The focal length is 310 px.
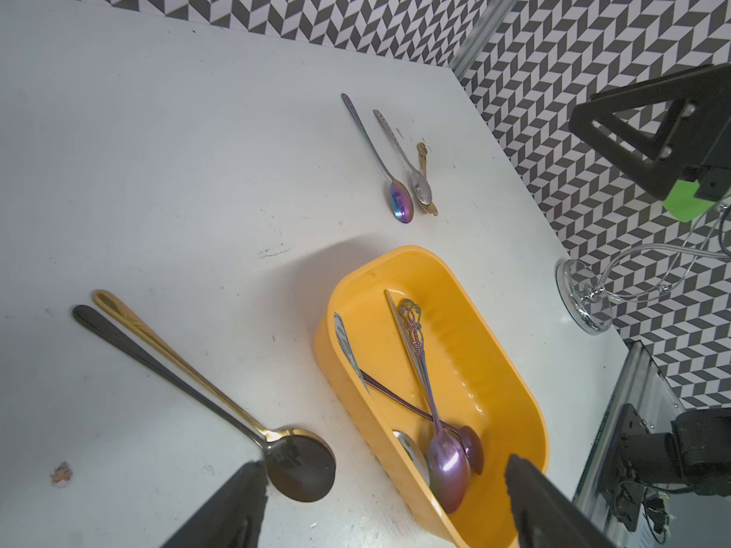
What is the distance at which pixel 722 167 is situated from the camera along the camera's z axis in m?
0.187

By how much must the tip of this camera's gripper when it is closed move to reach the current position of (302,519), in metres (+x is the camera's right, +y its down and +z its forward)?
(-0.051, 0.121, 0.135)

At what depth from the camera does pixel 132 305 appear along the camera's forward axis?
236mm

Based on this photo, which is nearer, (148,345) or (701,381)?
(148,345)

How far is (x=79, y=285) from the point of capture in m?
0.226

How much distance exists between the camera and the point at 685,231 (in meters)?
0.555

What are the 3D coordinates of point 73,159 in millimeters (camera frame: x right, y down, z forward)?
(-241, -88, 264)

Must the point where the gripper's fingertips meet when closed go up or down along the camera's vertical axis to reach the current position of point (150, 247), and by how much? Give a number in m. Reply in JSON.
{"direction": "up", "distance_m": 0.076}

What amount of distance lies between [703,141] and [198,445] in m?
0.375

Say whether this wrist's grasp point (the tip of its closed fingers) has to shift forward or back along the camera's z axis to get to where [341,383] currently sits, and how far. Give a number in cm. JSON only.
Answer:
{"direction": "forward", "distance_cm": 15.8}

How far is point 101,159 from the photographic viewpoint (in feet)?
0.903

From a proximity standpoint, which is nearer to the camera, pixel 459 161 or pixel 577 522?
pixel 577 522

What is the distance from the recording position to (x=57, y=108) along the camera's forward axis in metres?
0.277

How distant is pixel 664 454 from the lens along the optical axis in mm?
376

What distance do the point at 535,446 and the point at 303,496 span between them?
0.221 m

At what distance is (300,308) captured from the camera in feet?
0.991

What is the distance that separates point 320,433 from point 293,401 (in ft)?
0.114

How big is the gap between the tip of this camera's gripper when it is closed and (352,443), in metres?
0.196

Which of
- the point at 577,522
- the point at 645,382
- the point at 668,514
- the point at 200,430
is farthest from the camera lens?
the point at 645,382

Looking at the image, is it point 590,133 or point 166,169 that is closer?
point 590,133

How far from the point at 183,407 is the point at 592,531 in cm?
24.6

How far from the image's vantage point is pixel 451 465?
280mm

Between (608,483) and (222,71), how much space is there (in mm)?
697

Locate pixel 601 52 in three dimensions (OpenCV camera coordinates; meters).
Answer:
(0.449, -0.396, 0.605)

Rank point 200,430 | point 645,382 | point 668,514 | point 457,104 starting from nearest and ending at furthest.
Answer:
1. point 200,430
2. point 668,514
3. point 645,382
4. point 457,104

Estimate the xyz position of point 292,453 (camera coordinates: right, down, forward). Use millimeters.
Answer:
(-56, 130, 231)
